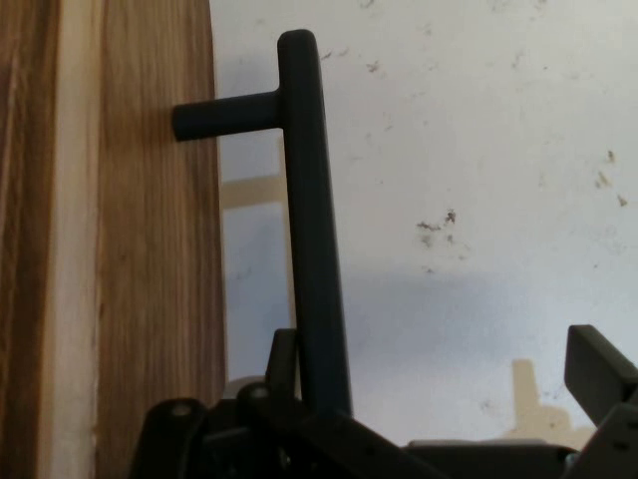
Estimate the distance between the camera and pixel (82, 339). Use cm. -> approximately 14.9cm
Determine the additional camera distance of pixel (346, 213) over pixel (70, 146). Use cm. -> approximately 11.3cm
camera to pixel (495, 380) distance pls
Use cm. -> approximately 23.8cm
Let me know how far beyond pixel (300, 165) pixel (328, 19) sits along the viewing direction. Use cm. -> approximately 9.5cm
So how far away from us is pixel (530, 121) in this picture (cm)? -> approximately 26.8cm
